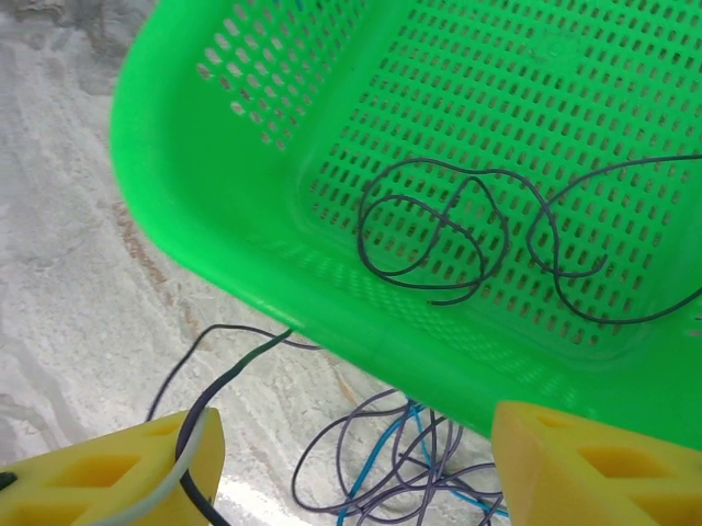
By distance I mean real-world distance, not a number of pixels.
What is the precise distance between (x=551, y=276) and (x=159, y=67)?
0.629 ft

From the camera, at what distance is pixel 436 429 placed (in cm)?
20.6

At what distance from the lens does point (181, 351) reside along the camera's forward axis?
24.7cm

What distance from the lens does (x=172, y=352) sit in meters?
0.248

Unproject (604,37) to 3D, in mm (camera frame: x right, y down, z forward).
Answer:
(134, -120, 225)

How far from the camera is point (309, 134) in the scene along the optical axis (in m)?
0.235

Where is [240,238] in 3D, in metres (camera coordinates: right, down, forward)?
(-0.037, -0.008, 0.142)

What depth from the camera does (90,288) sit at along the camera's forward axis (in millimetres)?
272

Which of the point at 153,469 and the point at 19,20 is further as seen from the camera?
the point at 19,20

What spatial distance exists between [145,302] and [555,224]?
236 millimetres

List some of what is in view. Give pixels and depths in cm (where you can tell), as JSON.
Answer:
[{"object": "green basket", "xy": [274, 274], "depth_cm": 13.0}, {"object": "whitish cable", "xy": [189, 460]}, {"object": "dark cable", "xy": [433, 236]}]

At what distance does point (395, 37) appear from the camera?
24.5 centimetres

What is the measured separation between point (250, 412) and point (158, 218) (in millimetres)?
131

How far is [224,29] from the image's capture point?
0.552 ft

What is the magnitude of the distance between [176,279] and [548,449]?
0.775ft

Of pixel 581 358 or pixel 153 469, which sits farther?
pixel 581 358

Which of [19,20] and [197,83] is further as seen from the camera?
[19,20]

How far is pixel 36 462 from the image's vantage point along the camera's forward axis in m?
0.069
